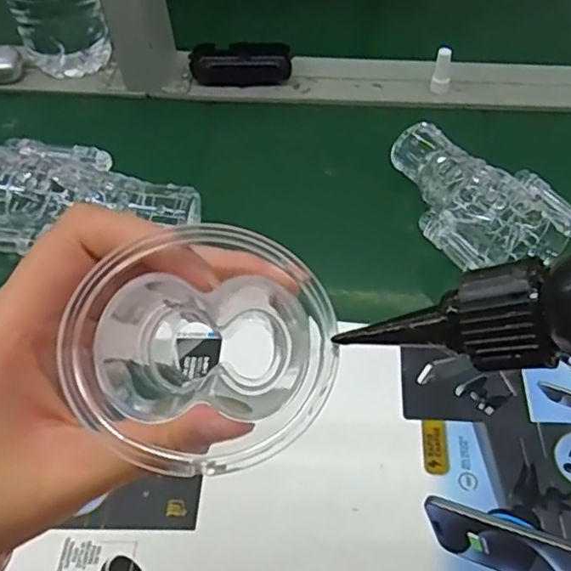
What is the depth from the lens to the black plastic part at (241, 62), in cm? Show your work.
Edge pixels: (189, 64), (291, 64)
Physical size across the line of sight ≈ 11.7 cm
Size in pixels = 291 − 189 = 102 px
Focal length ≈ 630 px
Depth = focal length × physical size / size in pixels = 630 × 11.7 / 102 = 72.3 cm
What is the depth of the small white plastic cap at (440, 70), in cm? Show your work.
Edge pixels: (448, 46), (437, 95)
Physical size across the line of sight ≈ 5.5 cm
Size in pixels = √((448 − 437)² + (95 − 46)²) = 50 px
Depth = focal length × physical size / size in pixels = 630 × 5.5 / 50 = 69.3 cm
